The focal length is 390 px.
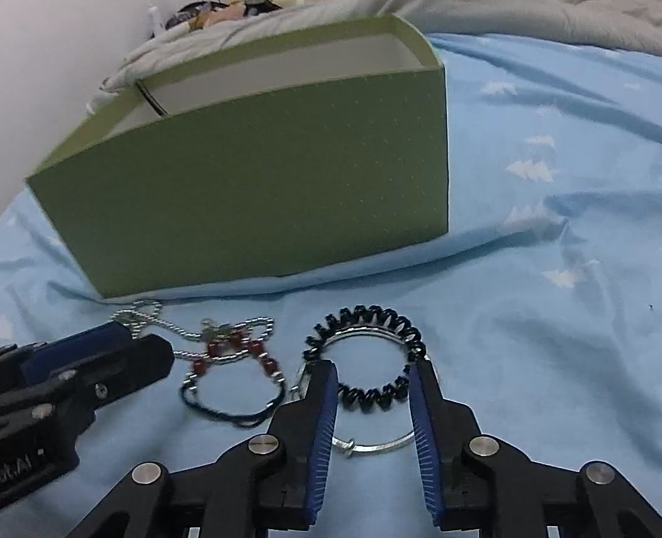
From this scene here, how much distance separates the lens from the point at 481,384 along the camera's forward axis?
0.152 metres

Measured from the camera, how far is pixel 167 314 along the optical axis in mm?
225

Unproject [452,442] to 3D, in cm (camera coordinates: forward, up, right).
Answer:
(7.7, -3.9, 2.7)

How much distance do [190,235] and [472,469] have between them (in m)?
0.186

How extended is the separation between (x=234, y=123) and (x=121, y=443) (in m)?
0.165

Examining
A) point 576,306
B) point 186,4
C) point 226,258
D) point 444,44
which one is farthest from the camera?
point 186,4

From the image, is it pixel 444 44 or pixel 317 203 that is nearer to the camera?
pixel 317 203

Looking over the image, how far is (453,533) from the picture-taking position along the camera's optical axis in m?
0.109

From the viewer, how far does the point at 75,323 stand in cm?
23.6

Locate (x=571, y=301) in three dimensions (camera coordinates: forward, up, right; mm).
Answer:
(163, -16, 117)

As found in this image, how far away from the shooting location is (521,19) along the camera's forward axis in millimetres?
516

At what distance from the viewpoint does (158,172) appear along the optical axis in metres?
0.182

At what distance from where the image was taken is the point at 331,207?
0.193 m

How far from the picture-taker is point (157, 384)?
18.5 centimetres

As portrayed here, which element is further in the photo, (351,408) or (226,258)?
(226,258)

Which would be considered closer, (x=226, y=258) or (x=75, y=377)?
(x=75, y=377)

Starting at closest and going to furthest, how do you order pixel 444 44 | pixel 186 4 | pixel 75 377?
pixel 75 377
pixel 444 44
pixel 186 4

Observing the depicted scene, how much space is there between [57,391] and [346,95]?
154 mm

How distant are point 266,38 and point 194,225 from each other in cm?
18.8

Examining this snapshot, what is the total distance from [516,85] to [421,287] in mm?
303

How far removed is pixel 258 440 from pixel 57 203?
0.203 meters

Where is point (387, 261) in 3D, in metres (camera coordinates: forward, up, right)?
(0.204, 0.004, 0.030)

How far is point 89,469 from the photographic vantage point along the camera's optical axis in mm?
150
